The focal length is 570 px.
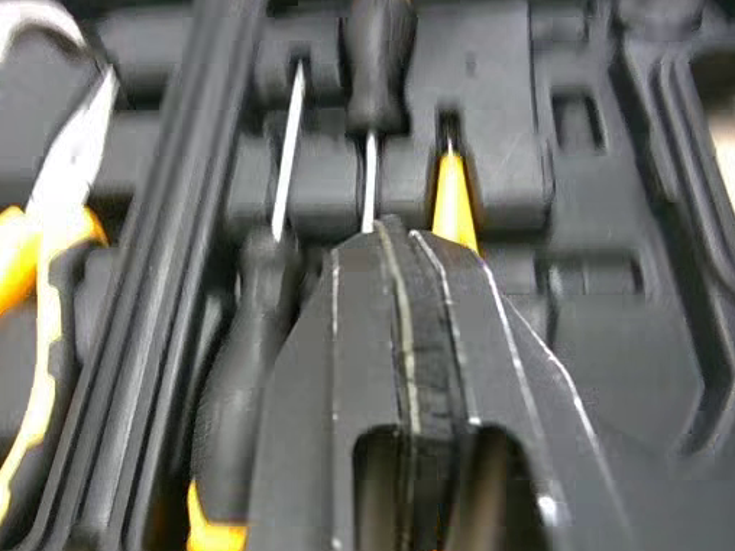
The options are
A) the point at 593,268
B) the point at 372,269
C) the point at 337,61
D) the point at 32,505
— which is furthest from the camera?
the point at 337,61

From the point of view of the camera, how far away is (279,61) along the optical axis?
0.19m

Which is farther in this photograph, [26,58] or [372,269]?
[26,58]

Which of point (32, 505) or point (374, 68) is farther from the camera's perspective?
point (374, 68)

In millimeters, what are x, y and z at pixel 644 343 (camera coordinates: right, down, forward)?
(70, 17, 143)

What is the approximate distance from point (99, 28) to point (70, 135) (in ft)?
0.20

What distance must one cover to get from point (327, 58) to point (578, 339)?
0.12m

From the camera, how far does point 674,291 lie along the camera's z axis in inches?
5.87

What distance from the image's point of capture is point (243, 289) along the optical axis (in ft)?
0.52

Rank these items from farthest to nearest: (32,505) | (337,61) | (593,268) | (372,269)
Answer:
1. (337,61)
2. (593,268)
3. (32,505)
4. (372,269)

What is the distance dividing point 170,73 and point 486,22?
0.11m

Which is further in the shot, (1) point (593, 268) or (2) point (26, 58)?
(2) point (26, 58)

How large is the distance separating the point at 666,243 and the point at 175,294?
5.19 inches

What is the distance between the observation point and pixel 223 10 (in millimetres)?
206

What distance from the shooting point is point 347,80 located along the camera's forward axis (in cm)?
19.3

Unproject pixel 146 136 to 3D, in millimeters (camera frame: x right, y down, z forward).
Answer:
(-70, -44, 180)

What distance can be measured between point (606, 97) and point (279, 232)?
11.4 centimetres

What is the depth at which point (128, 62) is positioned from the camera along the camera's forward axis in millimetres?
199

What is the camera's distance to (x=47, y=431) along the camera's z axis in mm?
134

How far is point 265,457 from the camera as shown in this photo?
5.5cm

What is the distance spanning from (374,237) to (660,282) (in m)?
0.10

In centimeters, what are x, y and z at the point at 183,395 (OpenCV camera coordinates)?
(-4.5, 2.9, 13.9)

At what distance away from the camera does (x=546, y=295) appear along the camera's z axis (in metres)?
0.15
